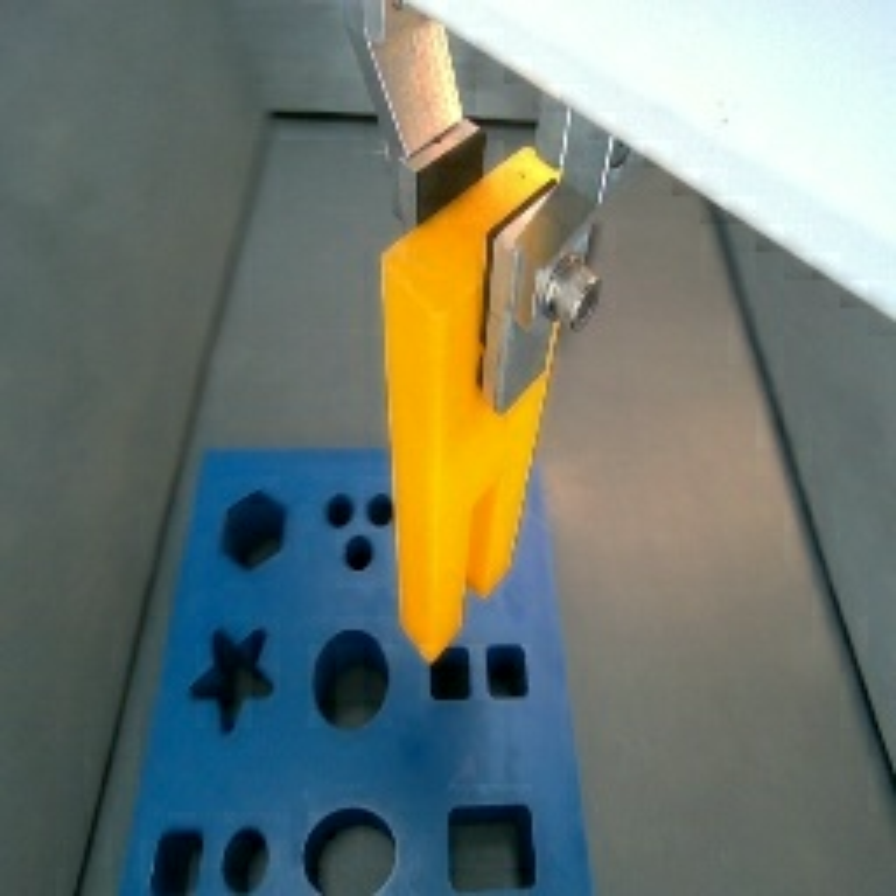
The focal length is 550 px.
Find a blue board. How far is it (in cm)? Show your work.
Pixel: (295, 712)
Edges: (165, 670), (564, 675)
Size in pixels = √((564 - 165)² + (675 - 670)²) = 399 px
Real size ≈ 22.6 cm
Depth = focal length × real size / size in pixels = 550 × 22.6 / 399 = 31.2 cm
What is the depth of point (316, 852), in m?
0.30
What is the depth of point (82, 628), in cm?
33.3
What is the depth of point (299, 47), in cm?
61.4
